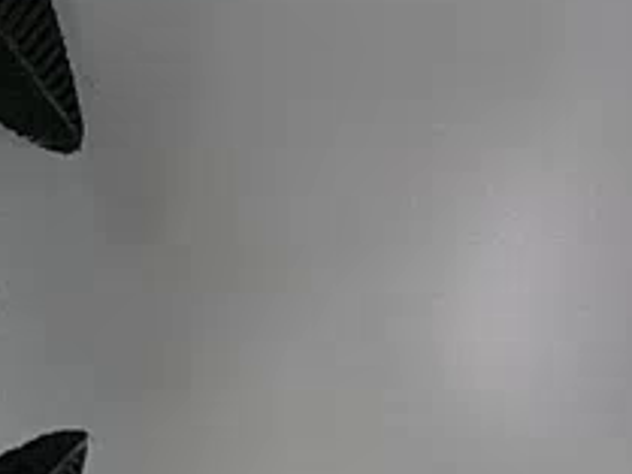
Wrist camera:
Estimate how far from the lens pixel (261,270) is. Reply in plain English. The distance between the lens and pixel (261,270) is 0.210m.
delta depth pixel (548,397) vs pixel (58,393)? Reply in plain English. How much farther pixel (548,397) is than pixel (58,393) from the camera: 0.070m.
camera to pixel (433,137) distance pls
Reply in plain English. The z-distance from the camera to pixel (433,137) is 0.200m.
